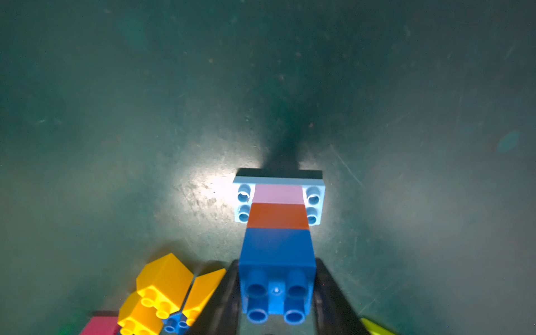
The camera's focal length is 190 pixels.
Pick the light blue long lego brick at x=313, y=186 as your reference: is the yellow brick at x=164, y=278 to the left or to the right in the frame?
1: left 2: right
1
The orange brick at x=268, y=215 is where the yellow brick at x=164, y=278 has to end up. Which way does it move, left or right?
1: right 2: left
1
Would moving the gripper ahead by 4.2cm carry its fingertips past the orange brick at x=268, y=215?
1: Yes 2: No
1
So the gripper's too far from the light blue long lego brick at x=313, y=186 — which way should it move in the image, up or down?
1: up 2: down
1
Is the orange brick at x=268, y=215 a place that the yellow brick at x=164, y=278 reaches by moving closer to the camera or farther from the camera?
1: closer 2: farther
1
